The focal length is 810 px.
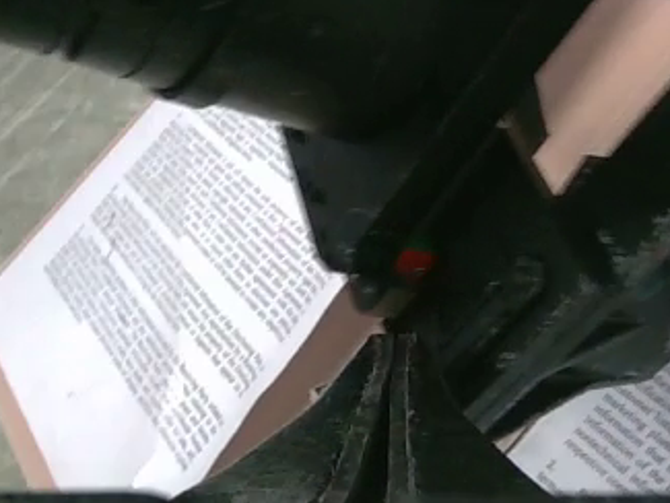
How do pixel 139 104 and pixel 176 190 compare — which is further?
pixel 139 104

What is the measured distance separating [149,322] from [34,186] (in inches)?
6.05

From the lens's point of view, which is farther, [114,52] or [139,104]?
[139,104]

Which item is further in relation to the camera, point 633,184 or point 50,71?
point 50,71

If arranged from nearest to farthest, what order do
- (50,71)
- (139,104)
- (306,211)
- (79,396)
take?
(306,211) < (79,396) < (139,104) < (50,71)

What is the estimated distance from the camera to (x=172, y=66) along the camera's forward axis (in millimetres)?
133

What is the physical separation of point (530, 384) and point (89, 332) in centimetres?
27.7

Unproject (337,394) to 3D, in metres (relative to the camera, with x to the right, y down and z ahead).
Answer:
(0.000, 0.020, 0.112)

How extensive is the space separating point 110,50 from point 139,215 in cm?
27.7

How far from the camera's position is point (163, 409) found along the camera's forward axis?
331 millimetres

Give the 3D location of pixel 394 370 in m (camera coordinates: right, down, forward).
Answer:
(0.009, 0.018, 0.123)

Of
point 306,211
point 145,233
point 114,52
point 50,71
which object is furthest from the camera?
point 50,71

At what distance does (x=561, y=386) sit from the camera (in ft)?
0.586

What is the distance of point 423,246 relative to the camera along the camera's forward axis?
0.162 meters

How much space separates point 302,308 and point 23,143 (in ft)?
0.869

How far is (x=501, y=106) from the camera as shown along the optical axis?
0.139 m

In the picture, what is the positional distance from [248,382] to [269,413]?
0.027m

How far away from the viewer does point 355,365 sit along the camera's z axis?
0.408 feet

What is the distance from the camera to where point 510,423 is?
0.549 ft

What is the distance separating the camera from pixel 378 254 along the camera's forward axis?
15.9cm

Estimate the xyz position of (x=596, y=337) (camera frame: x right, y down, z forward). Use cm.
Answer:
(5.5, 1.8, 16.6)

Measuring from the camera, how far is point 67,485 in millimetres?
342

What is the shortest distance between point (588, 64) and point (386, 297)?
0.563 ft
